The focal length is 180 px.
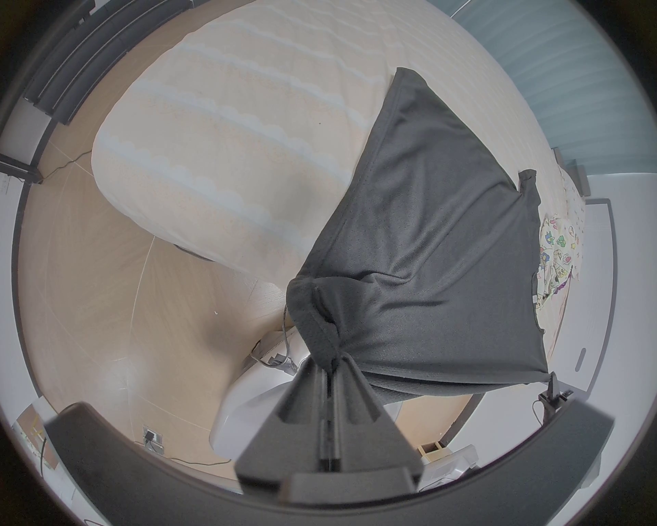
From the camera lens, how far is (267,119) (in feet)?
0.460

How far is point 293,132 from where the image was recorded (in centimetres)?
14.8

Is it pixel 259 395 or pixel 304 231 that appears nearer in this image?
pixel 304 231

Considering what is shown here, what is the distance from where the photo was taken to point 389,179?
0.167 meters

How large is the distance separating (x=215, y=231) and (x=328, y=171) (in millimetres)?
120

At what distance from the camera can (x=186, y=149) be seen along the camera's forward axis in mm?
121

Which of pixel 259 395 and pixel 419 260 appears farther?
pixel 259 395

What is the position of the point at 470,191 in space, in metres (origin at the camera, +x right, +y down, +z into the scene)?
(0.208, -0.103, 0.204)

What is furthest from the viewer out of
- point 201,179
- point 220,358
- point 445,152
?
point 220,358

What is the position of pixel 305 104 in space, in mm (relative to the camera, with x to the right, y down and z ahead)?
(-23, -167, 148)

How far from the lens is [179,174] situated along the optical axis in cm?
12.3

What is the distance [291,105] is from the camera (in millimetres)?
145

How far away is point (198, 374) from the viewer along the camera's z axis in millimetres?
505

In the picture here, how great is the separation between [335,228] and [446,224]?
0.145 m

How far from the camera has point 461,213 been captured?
20.1cm

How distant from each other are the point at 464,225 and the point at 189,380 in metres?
0.918

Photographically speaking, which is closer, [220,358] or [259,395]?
[259,395]

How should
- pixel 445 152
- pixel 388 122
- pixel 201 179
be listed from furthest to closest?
pixel 445 152
pixel 388 122
pixel 201 179

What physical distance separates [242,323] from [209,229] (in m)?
0.504

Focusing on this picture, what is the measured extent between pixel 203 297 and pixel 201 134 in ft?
1.786

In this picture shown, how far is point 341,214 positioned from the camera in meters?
0.157

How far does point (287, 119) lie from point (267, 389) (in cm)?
47.8

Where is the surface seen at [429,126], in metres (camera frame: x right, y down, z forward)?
(0.134, -0.179, 0.177)
